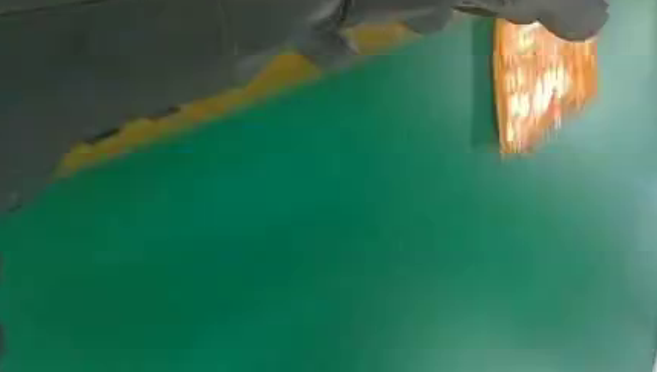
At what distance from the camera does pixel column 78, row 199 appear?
Pixel column 78, row 199 has a depth from the camera of 24.9 cm.
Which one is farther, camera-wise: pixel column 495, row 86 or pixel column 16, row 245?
Measured from the camera, the farther of pixel column 495, row 86 and pixel column 16, row 245 is pixel column 495, row 86.
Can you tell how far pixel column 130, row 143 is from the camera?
From the lens, pixel column 130, row 143 is about 25.5 cm away.
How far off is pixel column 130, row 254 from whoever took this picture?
The estimated depth of pixel column 130, row 254 from the camera is 26.8 cm.
